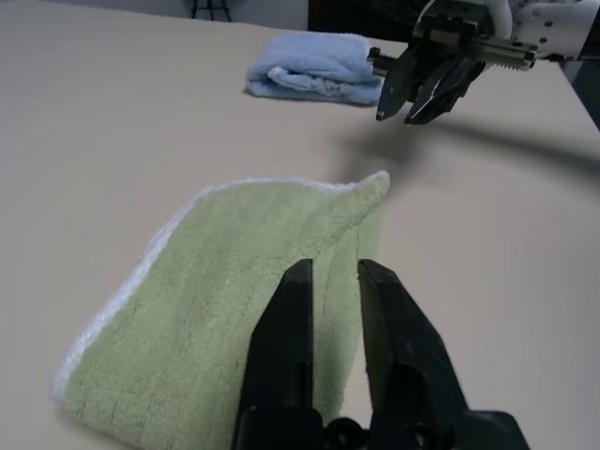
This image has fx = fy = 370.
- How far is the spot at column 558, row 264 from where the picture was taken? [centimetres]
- 24.6cm
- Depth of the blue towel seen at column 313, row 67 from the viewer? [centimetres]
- 42.8cm
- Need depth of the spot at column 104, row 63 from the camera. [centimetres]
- 51.3cm
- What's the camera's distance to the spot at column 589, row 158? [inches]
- 13.9in
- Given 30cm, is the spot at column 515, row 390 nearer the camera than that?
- yes
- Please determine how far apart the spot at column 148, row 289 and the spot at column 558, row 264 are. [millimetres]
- 260mm
